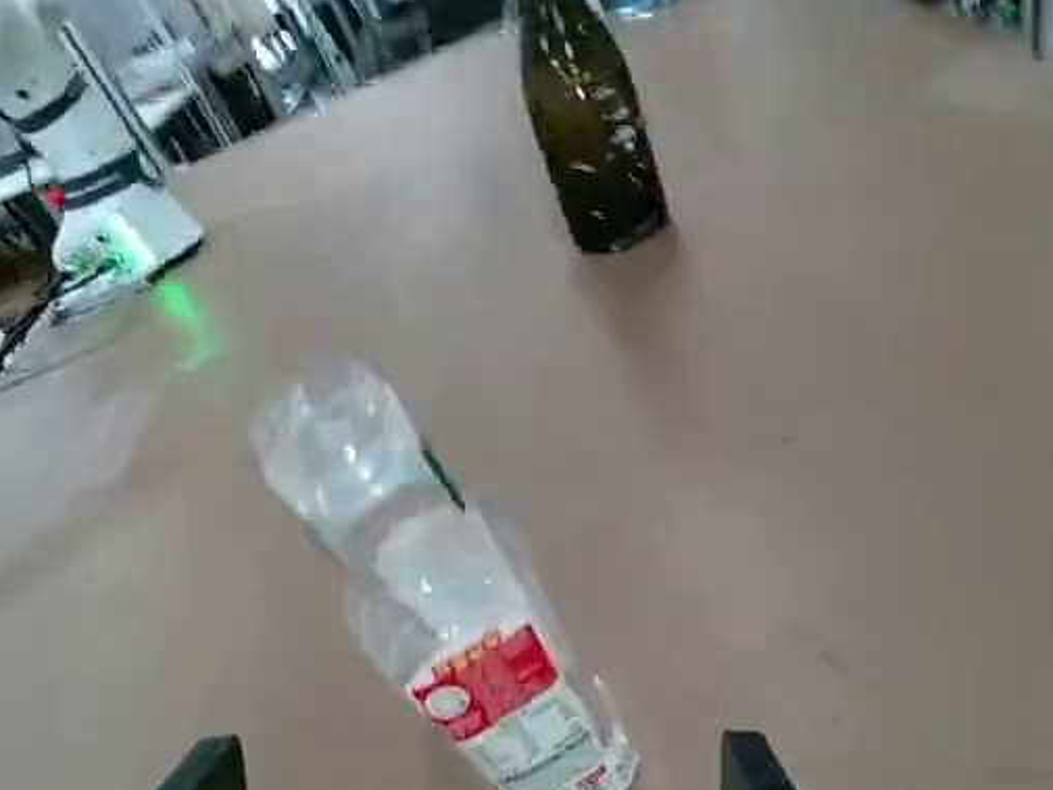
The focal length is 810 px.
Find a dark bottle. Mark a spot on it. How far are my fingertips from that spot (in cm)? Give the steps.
Where the fingertips would meet: at (490, 736), depth ≈ 15.6 cm
Dark bottle: at (580, 90), depth ≈ 60.1 cm
Ahead = object depth - fingertip depth = 60.1 - 15.6 = 44.5 cm
Right of the fingertips ≈ 4.3 cm
Down from the fingertips ≈ -32.7 cm
Total distance = √(ahead² + right² + down²) = √(44.5² + 4.3² + (-32.7)²) = 55.4 cm
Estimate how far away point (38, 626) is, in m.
0.55
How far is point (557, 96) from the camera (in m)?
0.61
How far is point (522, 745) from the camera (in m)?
0.26
